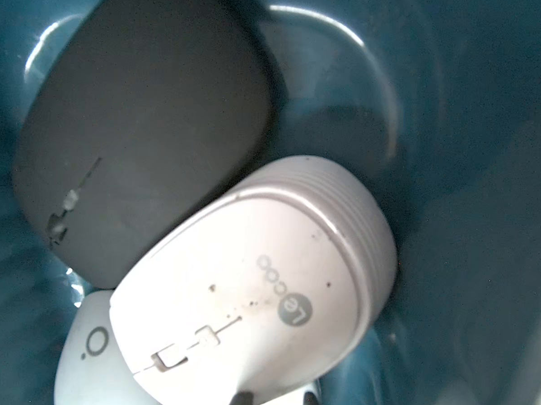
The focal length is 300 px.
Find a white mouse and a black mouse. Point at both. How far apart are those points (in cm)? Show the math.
White mouse: pixel (247, 303), depth ~ 8.3 cm
Black mouse: pixel (148, 123), depth ~ 9.1 cm
Offset across the image ~ 5.7 cm
Depth offset = 9.1 - 8.3 = 0.8 cm
Straight-line distance = sqrt(offset across the image**2 + depth offset**2) = sqrt(5.7**2 + 0.8**2) = 5.8 cm
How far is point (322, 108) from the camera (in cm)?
9.7
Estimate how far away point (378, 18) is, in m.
0.078
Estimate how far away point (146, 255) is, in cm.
9.8
